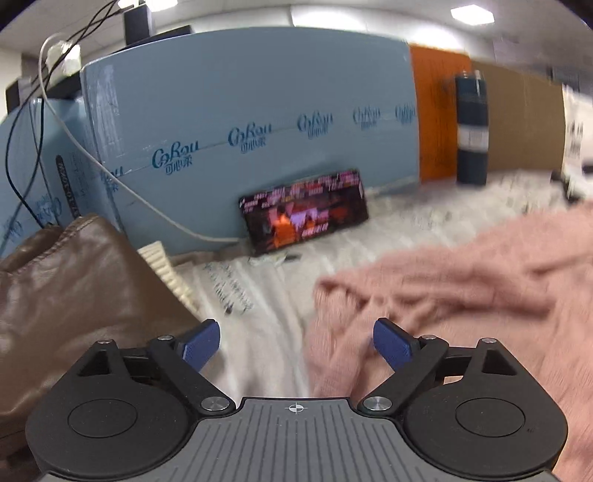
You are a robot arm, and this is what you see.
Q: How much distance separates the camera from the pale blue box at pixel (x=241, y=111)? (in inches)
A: Estimated at 10.8 in.
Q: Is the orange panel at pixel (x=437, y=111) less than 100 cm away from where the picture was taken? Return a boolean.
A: True
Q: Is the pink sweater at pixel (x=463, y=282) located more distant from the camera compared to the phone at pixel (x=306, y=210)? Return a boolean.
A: False
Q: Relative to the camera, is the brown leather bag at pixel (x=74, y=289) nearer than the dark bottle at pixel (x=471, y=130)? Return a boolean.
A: True
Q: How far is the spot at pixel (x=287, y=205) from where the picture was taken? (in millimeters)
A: Around 325 mm.
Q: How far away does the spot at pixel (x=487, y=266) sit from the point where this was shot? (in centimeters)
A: Around 18.6 cm.
